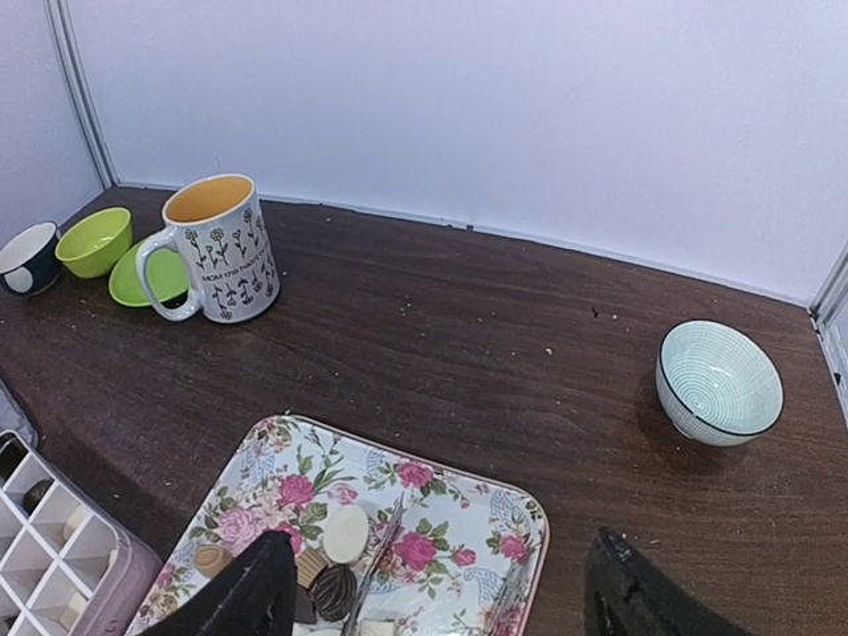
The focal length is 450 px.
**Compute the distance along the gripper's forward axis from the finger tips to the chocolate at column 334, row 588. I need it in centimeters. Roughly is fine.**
8cm

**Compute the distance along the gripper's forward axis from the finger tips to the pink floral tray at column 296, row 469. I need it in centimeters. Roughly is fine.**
16cm

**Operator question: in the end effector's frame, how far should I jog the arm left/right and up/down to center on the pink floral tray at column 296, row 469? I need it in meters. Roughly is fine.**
Left: 0.10m, then down: 0.13m

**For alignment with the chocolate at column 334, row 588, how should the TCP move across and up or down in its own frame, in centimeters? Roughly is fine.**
Left: 6cm, then down: 15cm

